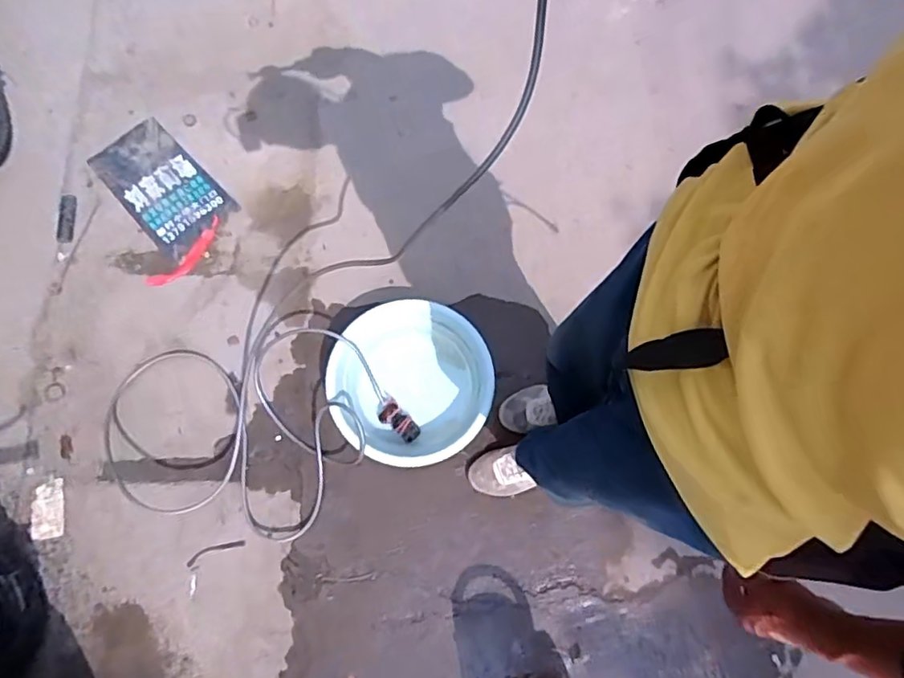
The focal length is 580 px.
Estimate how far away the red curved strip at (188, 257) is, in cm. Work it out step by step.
Opposite edges: (148, 284), (220, 221)
Real size ~ 24.0 cm
Apparent size = sqrt((220 - 148)**2 + (284 - 221)**2) = 96 px
Distance = focal length * real size / apparent size = 580 * 24.0 / 96 = 145.0 cm
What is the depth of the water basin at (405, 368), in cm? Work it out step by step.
Opposite edges: (323, 383), (495, 383)
Real size ~ 39.8 cm
Apparent size = 495 - 323 = 172 px
Distance = focal length * real size / apparent size = 580 * 39.8 / 172 = 134.2 cm
